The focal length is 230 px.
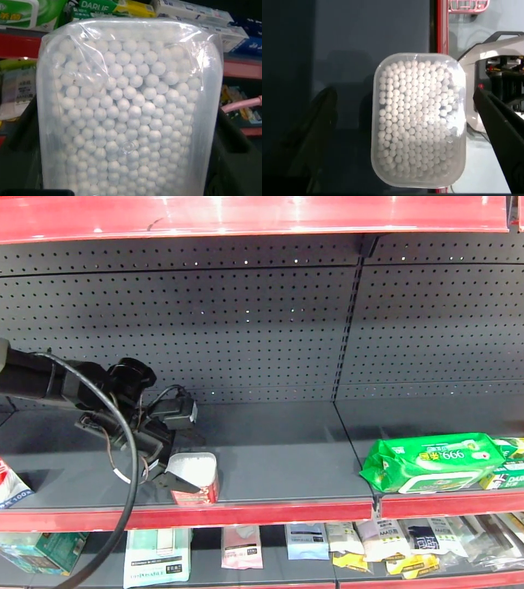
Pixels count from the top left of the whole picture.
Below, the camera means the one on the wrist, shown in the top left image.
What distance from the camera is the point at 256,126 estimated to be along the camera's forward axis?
1117 mm

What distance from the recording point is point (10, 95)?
653 mm

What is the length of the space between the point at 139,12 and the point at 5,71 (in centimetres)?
51.6

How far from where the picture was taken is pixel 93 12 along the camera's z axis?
0.401 meters

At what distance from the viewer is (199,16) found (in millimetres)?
534

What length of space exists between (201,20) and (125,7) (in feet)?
0.646

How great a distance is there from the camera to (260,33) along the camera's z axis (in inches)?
23.41

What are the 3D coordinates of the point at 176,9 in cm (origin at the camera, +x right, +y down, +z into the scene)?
(9.3, -18.8, 50.1)

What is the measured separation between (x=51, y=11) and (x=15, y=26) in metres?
0.060

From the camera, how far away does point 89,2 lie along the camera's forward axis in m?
0.399

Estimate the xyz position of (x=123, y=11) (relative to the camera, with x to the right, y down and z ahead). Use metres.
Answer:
(-0.015, -0.165, 0.438)

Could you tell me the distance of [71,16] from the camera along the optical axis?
362 millimetres

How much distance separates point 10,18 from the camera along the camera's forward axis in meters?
0.307

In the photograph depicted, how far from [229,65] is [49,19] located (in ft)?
1.414

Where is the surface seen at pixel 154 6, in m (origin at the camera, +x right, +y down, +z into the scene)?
(0.047, -0.193, 0.492)

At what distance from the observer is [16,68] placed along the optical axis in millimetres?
721
